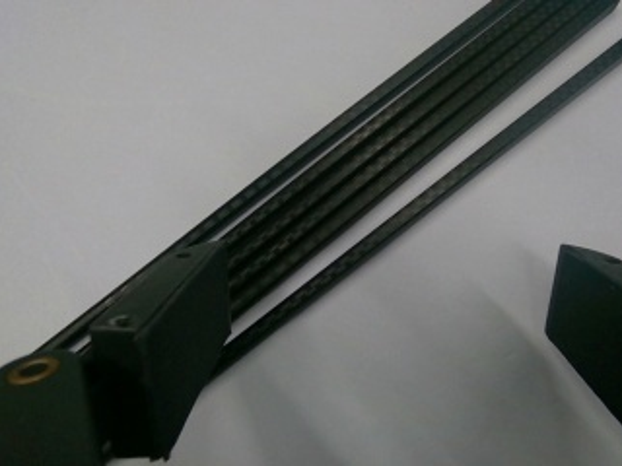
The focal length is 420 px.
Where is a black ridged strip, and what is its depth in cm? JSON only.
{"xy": [572, 22], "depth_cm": 15.5}
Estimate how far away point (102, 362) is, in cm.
6.1
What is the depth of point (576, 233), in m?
0.121
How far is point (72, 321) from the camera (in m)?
0.110
